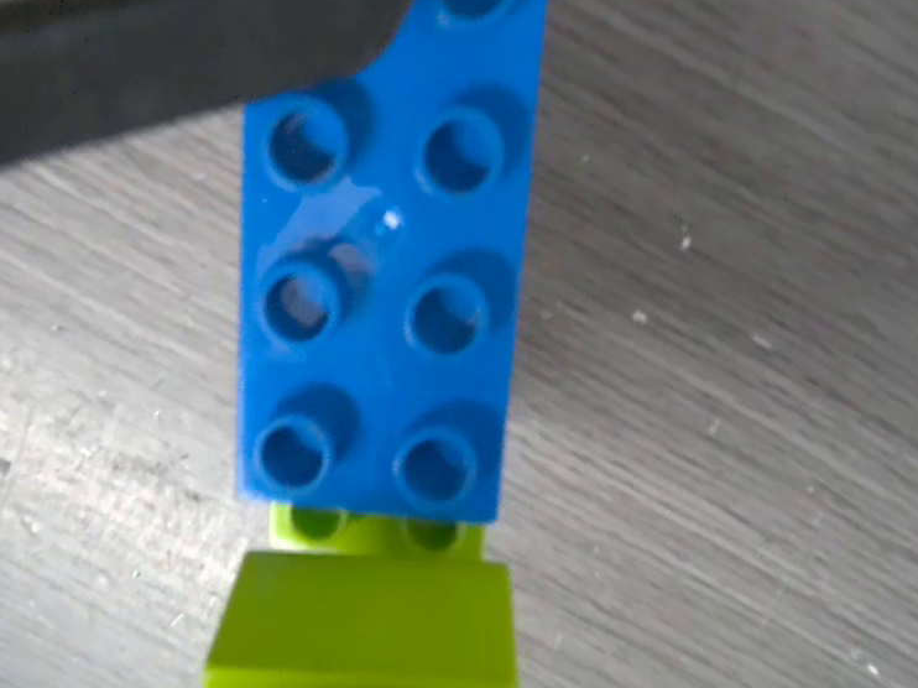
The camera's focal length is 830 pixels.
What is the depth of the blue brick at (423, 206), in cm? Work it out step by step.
True span ~ 2.9 cm
Endpoints: (244, 191), (527, 215)
Span in pixels = sqrt((527 - 244)**2 + (215 - 191)**2) = 284 px
Distance = focal length * true span / span in pixels = 830 * 2.9 / 284 = 8.5 cm
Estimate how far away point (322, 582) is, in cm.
9.0
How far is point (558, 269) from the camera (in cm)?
14.6
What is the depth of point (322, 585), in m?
0.090
